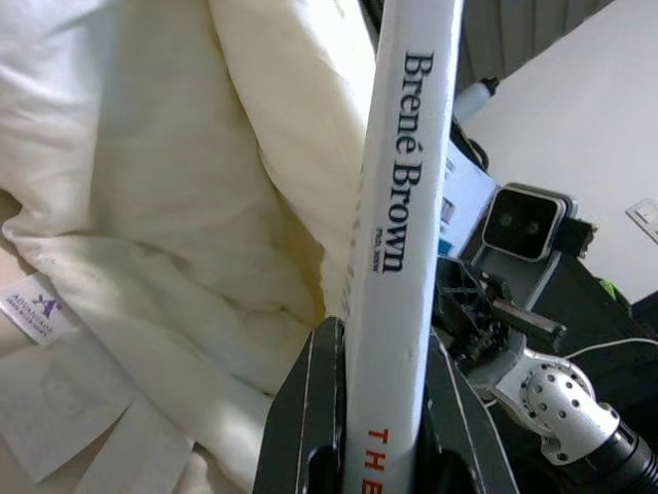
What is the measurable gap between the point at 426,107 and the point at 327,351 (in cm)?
4.8

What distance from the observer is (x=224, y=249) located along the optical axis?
27.1 centimetres

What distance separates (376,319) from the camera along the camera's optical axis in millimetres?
66

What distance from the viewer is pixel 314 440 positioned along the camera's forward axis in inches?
2.51

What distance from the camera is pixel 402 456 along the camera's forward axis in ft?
0.219

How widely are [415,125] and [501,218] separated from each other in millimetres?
248

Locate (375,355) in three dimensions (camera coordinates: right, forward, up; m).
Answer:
(0.007, 0.066, -0.017)

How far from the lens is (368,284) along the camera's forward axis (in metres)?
0.066

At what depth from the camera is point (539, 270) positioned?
0.285m

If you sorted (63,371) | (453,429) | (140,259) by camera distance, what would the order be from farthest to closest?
(140,259)
(63,371)
(453,429)

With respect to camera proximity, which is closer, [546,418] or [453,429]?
[453,429]

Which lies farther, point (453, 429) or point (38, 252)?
point (38, 252)

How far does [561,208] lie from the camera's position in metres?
0.274

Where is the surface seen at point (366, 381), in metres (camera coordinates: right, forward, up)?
(0.006, 0.067, -0.022)

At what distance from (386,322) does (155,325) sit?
203 mm

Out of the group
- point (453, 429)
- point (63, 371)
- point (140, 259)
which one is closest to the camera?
point (453, 429)

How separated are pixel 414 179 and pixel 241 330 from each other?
230 millimetres

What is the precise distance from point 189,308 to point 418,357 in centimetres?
21.6

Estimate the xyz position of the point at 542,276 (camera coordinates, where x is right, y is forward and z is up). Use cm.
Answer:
(14.5, 28.5, -2.1)

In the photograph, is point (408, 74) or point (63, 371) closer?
point (408, 74)

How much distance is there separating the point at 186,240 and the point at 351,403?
0.222 metres

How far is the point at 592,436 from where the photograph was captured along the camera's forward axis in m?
0.272

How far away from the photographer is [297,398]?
0.071 metres
